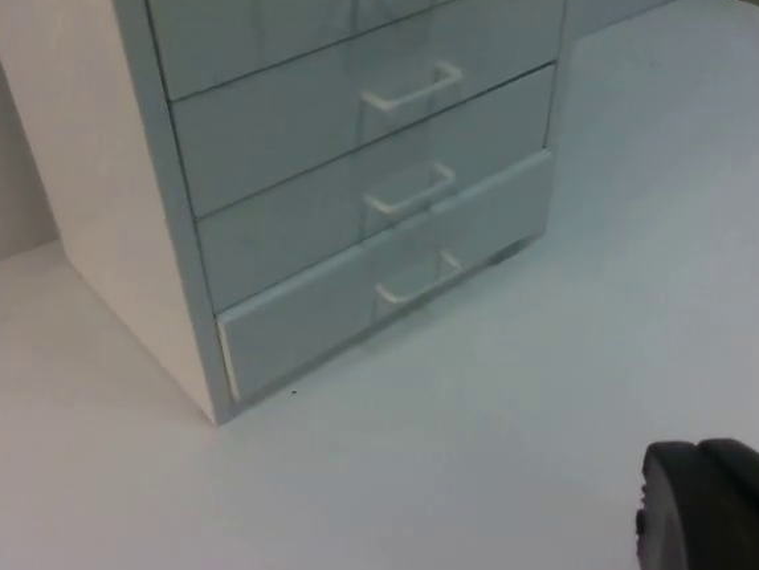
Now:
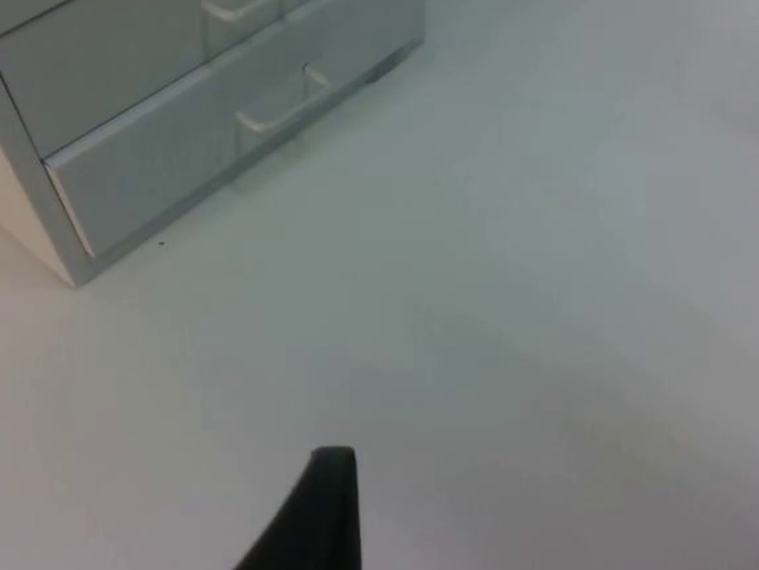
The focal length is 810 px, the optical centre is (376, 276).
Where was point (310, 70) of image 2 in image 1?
[444, 253]
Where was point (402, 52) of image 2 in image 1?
[524, 241]
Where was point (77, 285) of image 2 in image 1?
[218, 424]
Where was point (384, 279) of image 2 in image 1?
[496, 453]
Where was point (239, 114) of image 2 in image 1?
[378, 287]
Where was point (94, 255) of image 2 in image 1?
[239, 398]
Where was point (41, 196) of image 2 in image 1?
[208, 344]
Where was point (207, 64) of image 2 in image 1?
[359, 244]
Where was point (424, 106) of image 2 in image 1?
[542, 293]
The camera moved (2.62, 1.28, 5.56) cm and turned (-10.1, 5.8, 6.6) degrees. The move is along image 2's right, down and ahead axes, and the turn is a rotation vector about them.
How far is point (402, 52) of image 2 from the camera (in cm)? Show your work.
Same point in image 1: (524, 241)
Lens distortion: small
Corrected for the turn = (524, 241) rotated by (10.1, -5.8, -6.6) degrees = (430, 84)
Shift in y = 84 - 52 = 32 px
Pixels from centre = 84 - 276 = -192 px
Depth = (focal length * move down - pixels from centre * move ahead) / shift = (810 * 1.28 - (-192) * 5.56) / 32 = (1036.8 - (-1067.52)) / 32 = 2104.32 / 32 = 65.8 cm
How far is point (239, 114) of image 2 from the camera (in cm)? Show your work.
Same point in image 1: (378, 287)
Lens distortion: small
Corrected for the turn = (378, 287) rotated by (10.1, -5.8, -6.6) degrees = (288, 147)
Shift in x = 288 - 239 = 49 px
Pixels from centre = 288 - 376 = -88 px
Depth = (focal length * move right - pixels from centre * move ahead) / shift = (810 * 2.62 - (-88) * 5.56) / 49 = (2122.2 - (-489.28)) / 49 = 2611.48 / 49 = 53.3 cm
